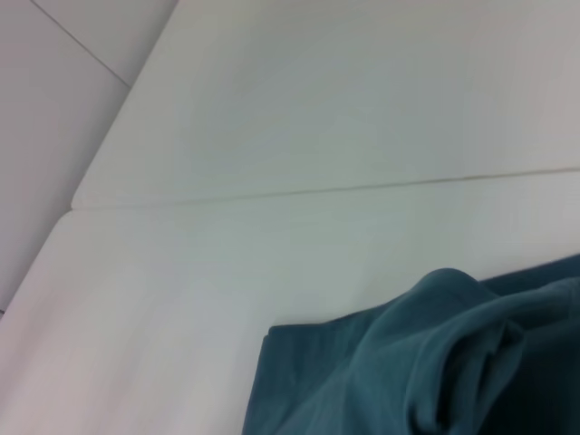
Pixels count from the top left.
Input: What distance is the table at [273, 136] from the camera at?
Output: 566 mm
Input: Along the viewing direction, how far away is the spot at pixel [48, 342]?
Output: 611 mm
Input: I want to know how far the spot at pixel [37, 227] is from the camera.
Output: 771 mm
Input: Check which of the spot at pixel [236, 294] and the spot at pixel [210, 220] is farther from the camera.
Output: the spot at pixel [210, 220]
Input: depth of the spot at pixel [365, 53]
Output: 547 mm
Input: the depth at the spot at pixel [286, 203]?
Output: 495 mm
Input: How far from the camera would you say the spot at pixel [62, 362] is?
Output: 573 mm
